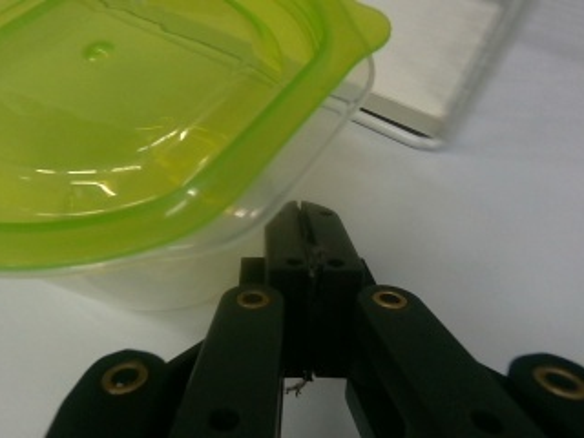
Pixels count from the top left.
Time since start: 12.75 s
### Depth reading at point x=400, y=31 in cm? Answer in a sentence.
Point x=400, y=31 sits about 16.8 centimetres away.

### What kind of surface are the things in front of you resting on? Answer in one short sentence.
They are resting on a plain, whitish surface.

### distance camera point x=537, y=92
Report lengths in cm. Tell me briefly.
Roughly 17.4 centimetres from the viewpoint.

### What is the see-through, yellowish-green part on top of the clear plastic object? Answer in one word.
Lid

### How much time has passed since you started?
12.75 seconds

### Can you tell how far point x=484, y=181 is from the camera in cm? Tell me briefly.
About 14.9 centimetres.

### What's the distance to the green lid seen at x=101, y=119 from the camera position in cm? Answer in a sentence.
It's about 14.6 centimetres away.

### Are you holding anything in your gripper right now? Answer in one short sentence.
No, my gripper's jaws are closed with nothing held between them.

